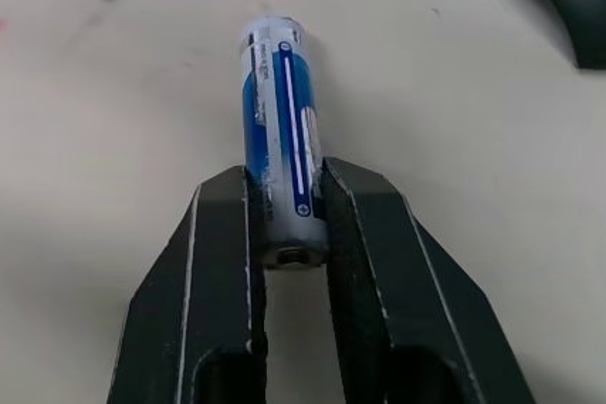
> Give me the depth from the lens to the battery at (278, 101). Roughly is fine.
10 cm
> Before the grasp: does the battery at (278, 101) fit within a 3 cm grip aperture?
yes
